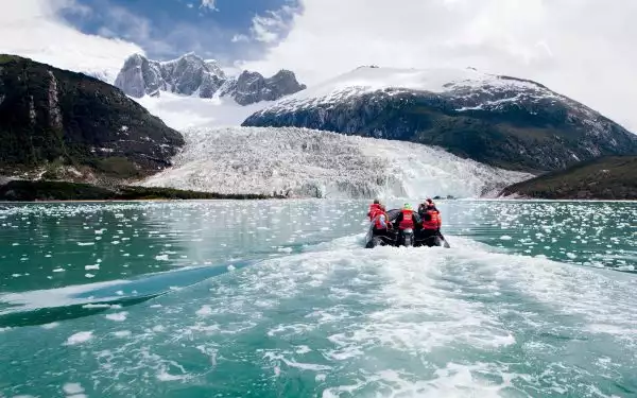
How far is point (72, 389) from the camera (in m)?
7.70
